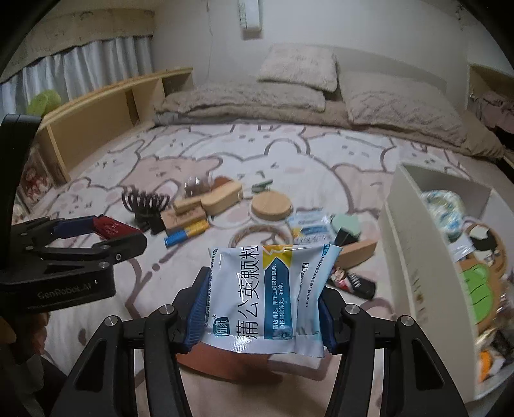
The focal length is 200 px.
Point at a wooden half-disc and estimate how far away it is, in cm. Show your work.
Location: (272, 206)
Opposite edges: (252, 206), (291, 206)
Apparent span = 291 - 252 = 39 px
True span ≈ 6.5 cm
Depth = focal length * true span / apparent span = 200 * 6.5 / 39 = 33.3 cm
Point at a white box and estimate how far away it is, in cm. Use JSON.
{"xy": [420, 274], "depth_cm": 14.7}
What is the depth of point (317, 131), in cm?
63.2
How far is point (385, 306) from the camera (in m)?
0.188
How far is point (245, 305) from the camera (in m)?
0.095
